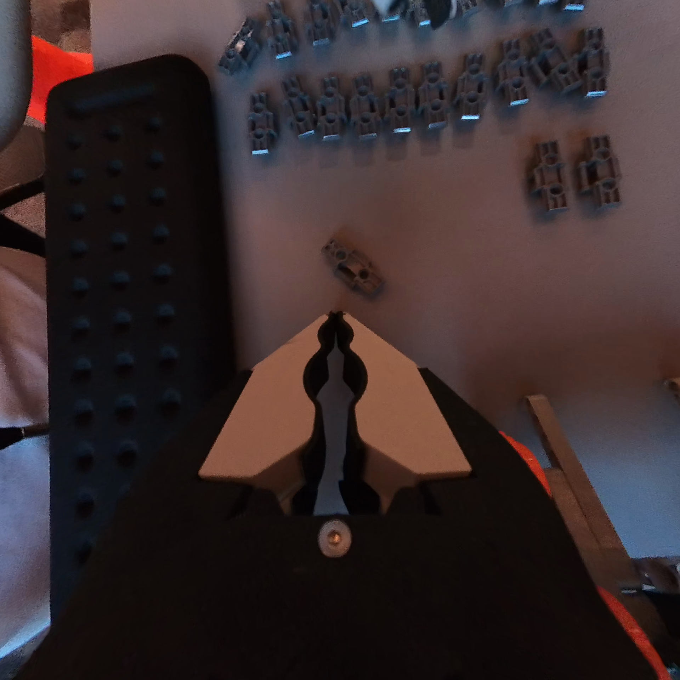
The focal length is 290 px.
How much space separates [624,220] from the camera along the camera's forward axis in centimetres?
14.5

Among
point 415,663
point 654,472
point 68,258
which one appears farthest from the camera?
point 68,258

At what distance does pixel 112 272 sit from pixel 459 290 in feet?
0.599

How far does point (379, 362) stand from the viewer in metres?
0.099

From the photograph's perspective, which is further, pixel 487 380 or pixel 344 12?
pixel 344 12

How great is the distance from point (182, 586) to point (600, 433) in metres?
0.176

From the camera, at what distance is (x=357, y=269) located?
0.154 metres

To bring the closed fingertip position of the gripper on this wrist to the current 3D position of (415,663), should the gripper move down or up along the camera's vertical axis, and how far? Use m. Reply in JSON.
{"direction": "down", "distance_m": 0.056}

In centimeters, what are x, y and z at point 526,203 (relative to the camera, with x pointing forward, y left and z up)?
(15.1, -9.9, 7.2)

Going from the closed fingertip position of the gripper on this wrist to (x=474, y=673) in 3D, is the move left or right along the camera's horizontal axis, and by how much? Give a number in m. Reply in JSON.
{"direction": "right", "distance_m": 0.019}

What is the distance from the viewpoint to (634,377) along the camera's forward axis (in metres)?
0.138

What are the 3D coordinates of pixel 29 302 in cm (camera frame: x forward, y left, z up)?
(20.3, 22.1, 2.7)

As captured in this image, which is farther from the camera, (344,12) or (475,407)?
(344,12)

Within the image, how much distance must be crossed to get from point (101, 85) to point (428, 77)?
18.4 cm

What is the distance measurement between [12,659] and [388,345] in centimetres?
43.8

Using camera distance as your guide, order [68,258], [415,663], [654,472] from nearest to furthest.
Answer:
[415,663] < [654,472] < [68,258]

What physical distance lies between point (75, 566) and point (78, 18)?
1.940m

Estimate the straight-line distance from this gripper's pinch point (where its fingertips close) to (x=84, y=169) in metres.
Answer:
0.162

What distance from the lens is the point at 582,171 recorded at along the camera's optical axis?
145mm

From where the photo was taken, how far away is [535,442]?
139 mm

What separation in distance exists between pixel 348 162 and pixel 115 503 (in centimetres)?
21.4

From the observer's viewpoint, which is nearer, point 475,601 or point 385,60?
point 475,601

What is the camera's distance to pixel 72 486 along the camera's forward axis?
0.459 feet

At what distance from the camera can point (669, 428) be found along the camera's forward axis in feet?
0.439

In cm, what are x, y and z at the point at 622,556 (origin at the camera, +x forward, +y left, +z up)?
(9.9, -9.8, -7.5)

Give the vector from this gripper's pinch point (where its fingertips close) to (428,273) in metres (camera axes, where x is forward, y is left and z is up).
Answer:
(0.000, -0.049, 0.023)

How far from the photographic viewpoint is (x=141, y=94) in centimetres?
16.0
